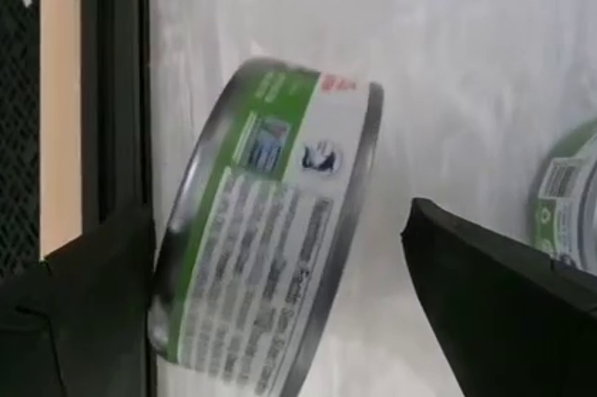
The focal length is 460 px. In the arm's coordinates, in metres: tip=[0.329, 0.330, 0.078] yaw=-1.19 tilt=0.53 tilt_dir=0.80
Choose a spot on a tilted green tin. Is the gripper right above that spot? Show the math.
Tilted green tin: pixel (265, 234)
Where the gripper would land: (277, 226)
Gap right in the picture ≈ 0.002 m
Gap up in the picture ≈ -0.001 m
Picture right, in the arm's axes = (cos(yaw), sin(yaw)) = (cos(-1.19), sin(-1.19)) = (0.372, -0.928)
Picture up, in the arm's axes = (-sin(yaw), cos(yaw)) = (0.928, 0.372)
Move = gap right × picture right + gap up × picture up = 0.002 × (0.372, -0.928) + (-0.001) × (0.928, 0.372) = (0.000, -0.002) m
Target = tip + move = (0.329, 0.330) + (0.000, -0.002) = (0.329, 0.328) m
Distance to move = √(0.000² + (-0.002)²) = 0.002 m
Lined up (within 0.02 m)? 0.002 < 0.02, so yes
